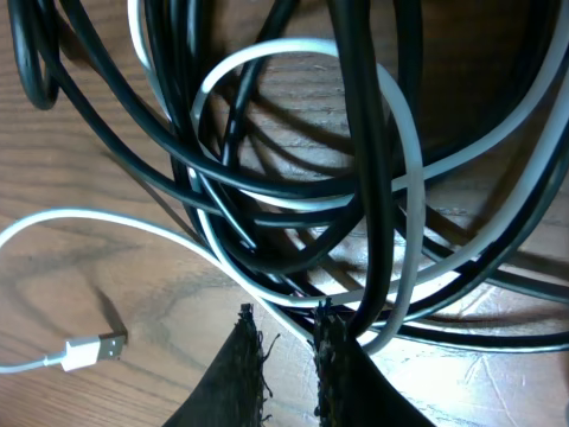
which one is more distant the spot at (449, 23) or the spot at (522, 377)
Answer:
the spot at (522, 377)
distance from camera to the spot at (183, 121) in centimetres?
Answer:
roughly 10.9 centimetres
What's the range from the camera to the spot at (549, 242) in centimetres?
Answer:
roughly 10.2 centimetres
